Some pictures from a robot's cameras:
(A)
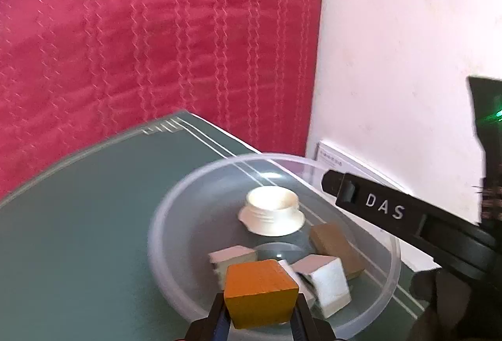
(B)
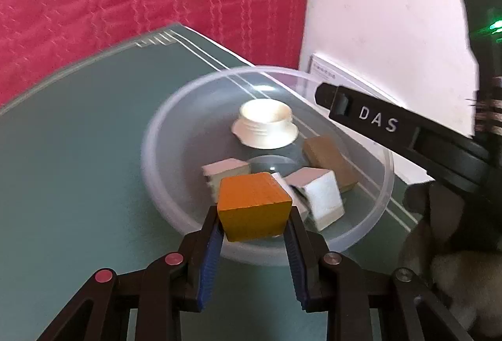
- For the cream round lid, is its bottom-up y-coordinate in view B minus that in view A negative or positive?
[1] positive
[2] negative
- [1] positive
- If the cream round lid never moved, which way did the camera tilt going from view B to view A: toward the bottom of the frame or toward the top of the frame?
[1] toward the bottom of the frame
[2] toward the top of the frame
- [2] toward the top of the frame
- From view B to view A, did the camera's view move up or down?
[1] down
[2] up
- [2] up
